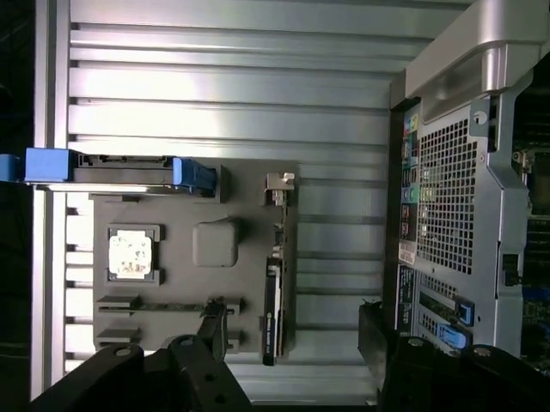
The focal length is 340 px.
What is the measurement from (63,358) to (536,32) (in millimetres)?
504

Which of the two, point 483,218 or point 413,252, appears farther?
point 413,252

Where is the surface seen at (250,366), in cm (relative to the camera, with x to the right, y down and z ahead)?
(-2.6, 17.3, 37.1)

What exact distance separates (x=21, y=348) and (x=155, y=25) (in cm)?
139.4

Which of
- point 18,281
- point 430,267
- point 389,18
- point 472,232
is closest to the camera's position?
point 472,232

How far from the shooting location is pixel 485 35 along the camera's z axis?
205 millimetres

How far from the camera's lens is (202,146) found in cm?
36.5

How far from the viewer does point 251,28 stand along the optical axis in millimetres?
362

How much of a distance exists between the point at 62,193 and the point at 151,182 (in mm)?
217

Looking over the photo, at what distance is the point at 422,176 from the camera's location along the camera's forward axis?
30.7cm

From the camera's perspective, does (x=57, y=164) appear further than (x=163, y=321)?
No

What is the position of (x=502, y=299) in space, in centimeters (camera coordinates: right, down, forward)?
(13.8, 5.4, 20.3)

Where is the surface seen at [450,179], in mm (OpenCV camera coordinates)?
(136, -23, 258)

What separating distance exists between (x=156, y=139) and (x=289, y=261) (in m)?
0.19

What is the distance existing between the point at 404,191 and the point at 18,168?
32.3cm

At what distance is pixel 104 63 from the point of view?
36.5 cm

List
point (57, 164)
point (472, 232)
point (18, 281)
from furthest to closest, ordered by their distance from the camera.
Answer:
point (18, 281)
point (472, 232)
point (57, 164)

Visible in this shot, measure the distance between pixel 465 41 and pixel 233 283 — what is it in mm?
292

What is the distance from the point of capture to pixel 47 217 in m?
0.37

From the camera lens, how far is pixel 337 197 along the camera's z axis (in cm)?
36.7

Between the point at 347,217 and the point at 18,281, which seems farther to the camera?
the point at 18,281

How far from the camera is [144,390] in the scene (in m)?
0.10

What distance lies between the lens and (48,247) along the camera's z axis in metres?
0.37
